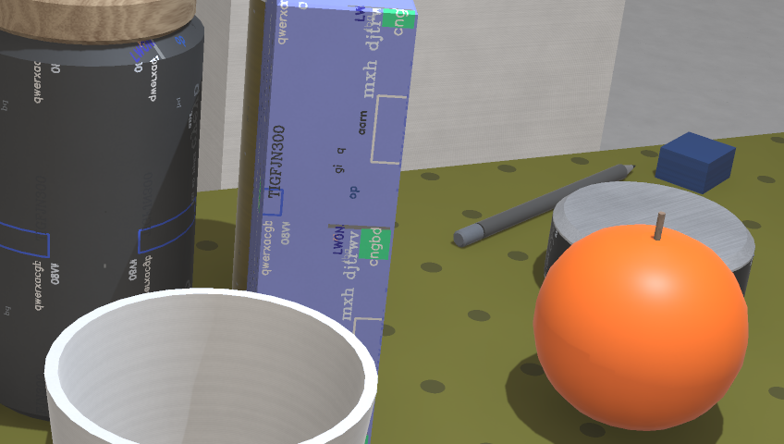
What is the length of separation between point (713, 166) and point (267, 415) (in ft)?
1.354

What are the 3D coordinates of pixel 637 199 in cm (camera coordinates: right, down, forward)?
(10.6, -1.0, 64.8)

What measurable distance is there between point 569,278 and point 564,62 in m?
1.439

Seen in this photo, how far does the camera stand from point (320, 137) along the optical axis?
1.407 ft

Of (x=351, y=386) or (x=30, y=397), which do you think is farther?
(x=30, y=397)

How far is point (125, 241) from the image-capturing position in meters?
0.485

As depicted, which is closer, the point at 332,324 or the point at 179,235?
the point at 332,324

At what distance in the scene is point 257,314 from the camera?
1.256 ft

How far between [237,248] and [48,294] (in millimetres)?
116

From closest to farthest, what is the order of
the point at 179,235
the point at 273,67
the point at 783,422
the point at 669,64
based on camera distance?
the point at 273,67 < the point at 179,235 < the point at 783,422 < the point at 669,64

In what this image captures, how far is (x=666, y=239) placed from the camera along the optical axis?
1.740 ft

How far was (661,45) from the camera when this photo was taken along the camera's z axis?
11.553 ft

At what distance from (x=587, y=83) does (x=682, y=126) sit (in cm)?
114.0

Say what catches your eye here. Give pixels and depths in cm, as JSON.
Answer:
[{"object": "pen", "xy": [534, 206], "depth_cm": 70.0}]

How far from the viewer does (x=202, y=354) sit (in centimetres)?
38.7

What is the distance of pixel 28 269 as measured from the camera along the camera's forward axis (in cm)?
48.5

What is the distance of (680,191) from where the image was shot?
661 mm

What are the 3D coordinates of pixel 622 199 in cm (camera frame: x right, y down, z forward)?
(9.9, -1.0, 64.7)
